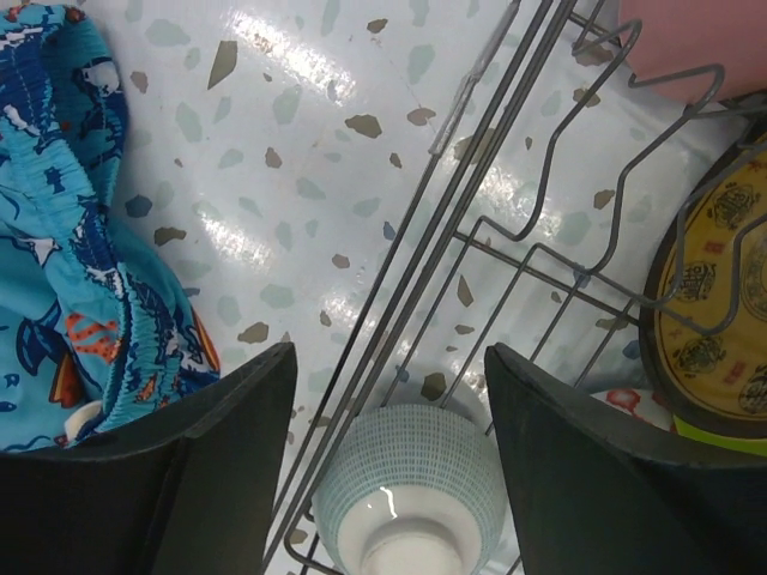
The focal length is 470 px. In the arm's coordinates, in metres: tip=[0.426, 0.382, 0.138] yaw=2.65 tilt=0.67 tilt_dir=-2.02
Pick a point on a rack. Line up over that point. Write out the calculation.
Rack: pixel (392, 316)
Where the gripper would land: (398, 282)
Offset right in the picture ≈ -0.004 m
Offset up in the picture ≈ -0.020 m
Picture right, in the arm's axes = (cos(yaw), sin(yaw)) = (cos(2.65), sin(2.65)) = (-0.882, 0.472)
Picture up, in the arm's axes = (-sin(yaw), cos(yaw)) = (-0.472, -0.882)
Move = offset right × picture right + offset up × picture up = -0.004 × (-0.882, 0.472) + (-0.020) × (-0.472, -0.882) = (0.013, 0.016) m
Target = tip + move = (0.426, 0.382) + (0.013, 0.016) = (0.439, 0.398) m
Length of the move = √(0.013² + 0.016²) = 0.021 m
Lined up to begin with (within 0.02 m)? 0.021 ≥ 0.02, so no
